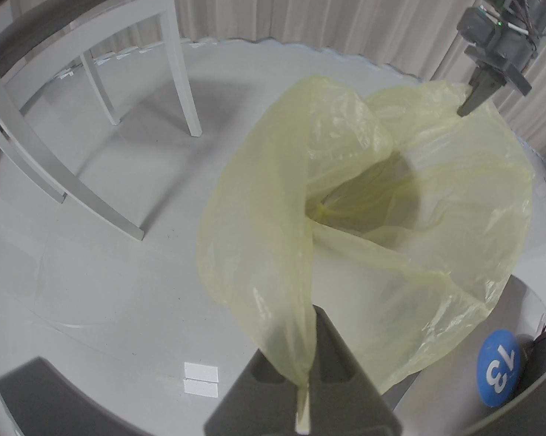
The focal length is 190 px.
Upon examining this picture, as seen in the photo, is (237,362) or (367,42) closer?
(237,362)

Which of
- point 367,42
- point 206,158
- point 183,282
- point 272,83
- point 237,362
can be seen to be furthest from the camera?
point 367,42

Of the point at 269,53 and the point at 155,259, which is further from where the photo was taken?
the point at 269,53

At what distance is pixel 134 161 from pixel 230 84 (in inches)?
19.04

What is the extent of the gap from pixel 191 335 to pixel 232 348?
0.082 m

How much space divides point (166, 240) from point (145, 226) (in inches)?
2.92

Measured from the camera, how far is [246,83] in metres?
0.688

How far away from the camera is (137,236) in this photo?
39.0cm

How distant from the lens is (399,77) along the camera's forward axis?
3.005 ft

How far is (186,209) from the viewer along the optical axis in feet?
1.449

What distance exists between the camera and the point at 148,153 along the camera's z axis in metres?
0.510

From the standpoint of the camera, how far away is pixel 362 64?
0.918 meters

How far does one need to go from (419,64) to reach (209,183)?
1.515 metres

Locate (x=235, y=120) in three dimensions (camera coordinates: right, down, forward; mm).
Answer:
(-127, -313, 580)

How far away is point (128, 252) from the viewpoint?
390mm

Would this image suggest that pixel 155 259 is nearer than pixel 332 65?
Yes

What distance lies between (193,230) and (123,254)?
0.180m

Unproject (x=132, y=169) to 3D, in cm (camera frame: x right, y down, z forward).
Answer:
(-41.2, -13.5, 48.5)

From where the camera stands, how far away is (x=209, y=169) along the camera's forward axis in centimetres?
49.3

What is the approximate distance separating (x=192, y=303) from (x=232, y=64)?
1002mm

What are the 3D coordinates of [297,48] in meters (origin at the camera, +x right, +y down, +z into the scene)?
(0.123, -1.055, 0.929)

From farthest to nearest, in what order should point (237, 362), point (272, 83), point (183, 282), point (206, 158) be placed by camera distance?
point (272, 83) → point (206, 158) → point (183, 282) → point (237, 362)

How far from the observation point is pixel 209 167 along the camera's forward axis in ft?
1.624
